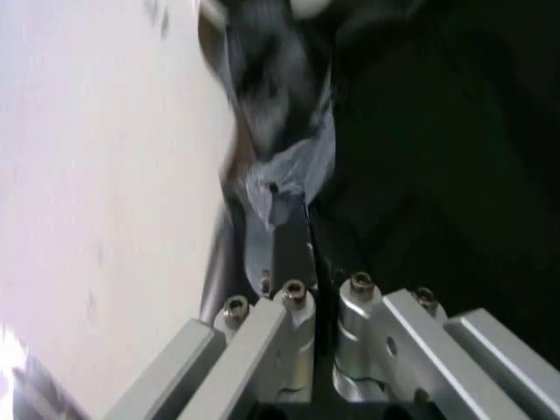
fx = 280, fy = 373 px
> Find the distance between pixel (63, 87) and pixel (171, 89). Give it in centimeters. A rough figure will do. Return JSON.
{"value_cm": 16}
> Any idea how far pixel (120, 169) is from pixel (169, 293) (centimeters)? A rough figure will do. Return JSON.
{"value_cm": 13}
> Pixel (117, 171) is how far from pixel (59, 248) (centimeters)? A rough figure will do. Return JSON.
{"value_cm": 21}
